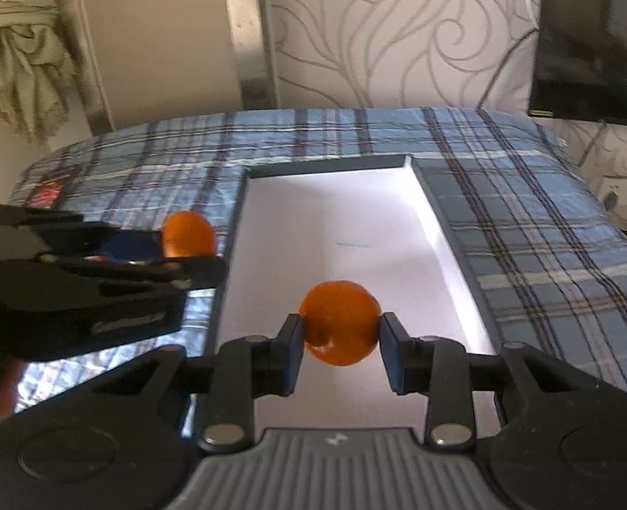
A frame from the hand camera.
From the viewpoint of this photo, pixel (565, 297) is 27.2 centimeters away.
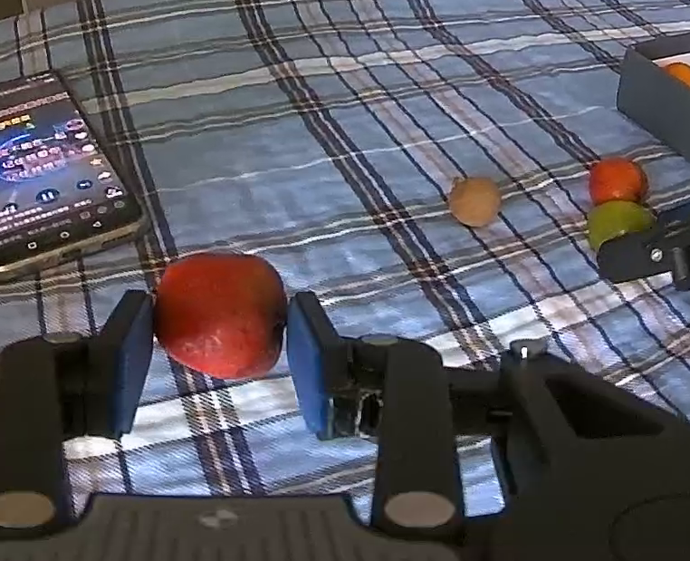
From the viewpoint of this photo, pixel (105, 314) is 26.2 centimeters away.
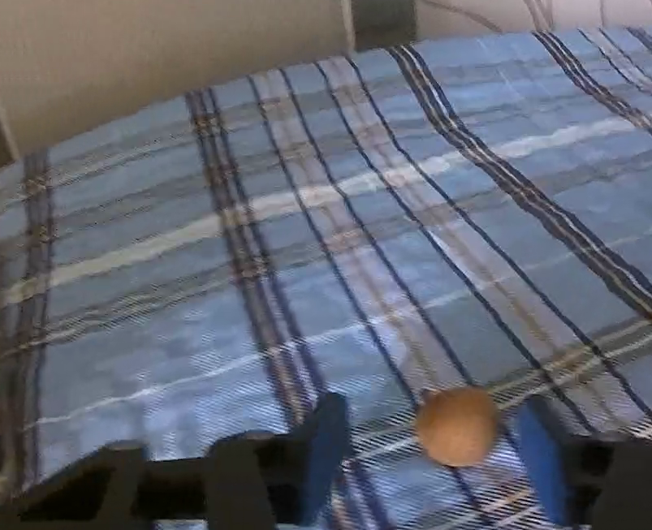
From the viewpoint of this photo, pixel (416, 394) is 19.2 centimeters away.
